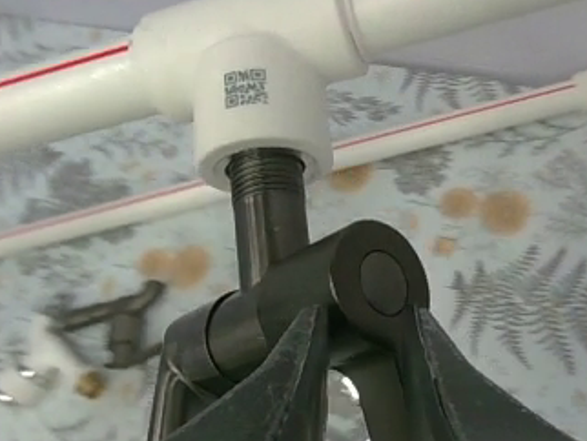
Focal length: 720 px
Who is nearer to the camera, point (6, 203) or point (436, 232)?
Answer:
Point (436, 232) is nearer.
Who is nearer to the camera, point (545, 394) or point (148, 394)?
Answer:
Point (545, 394) is nearer.
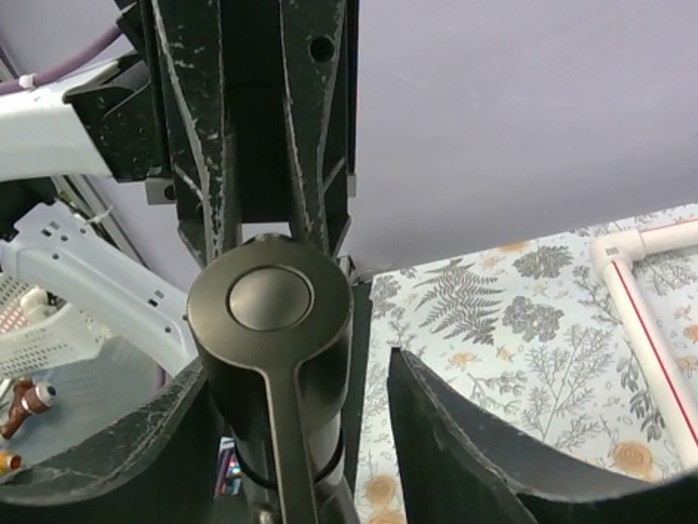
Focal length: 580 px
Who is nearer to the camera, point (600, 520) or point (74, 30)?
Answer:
Point (600, 520) is nearer.
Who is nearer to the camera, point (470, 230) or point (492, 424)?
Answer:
Point (492, 424) is nearer.
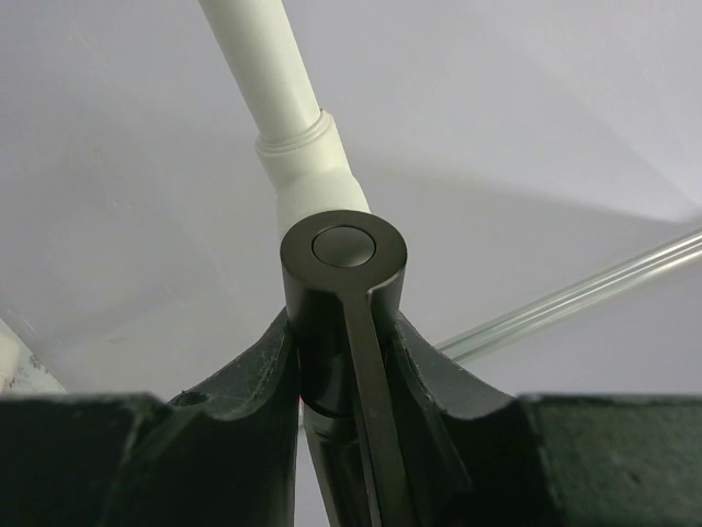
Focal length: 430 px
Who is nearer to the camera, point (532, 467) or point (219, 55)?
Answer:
Point (532, 467) is nearer.
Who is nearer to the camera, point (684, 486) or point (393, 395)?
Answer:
Point (684, 486) is nearer.
